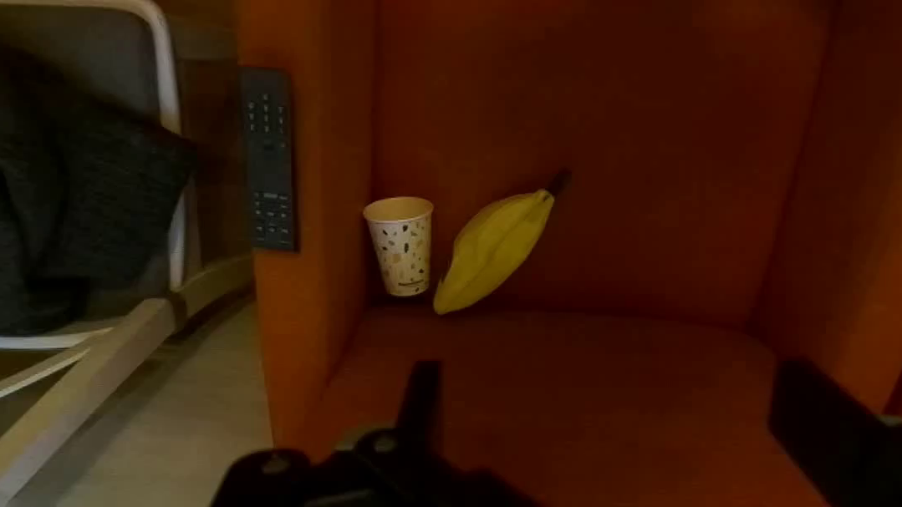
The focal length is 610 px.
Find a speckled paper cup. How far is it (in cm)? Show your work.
Position in the image: (403, 250)
Opposite edges: (398, 197), (398, 296)
Span in pixels = 296 - 197 = 99 px
True span ≈ 13.0 cm
Depth = focal length × true span / span in pixels = 610 × 13.0 / 99 = 80.1 cm
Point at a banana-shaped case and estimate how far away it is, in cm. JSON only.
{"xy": [494, 252], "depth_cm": 77.1}
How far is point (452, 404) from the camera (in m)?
0.681
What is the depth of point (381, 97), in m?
0.777
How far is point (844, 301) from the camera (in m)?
0.683
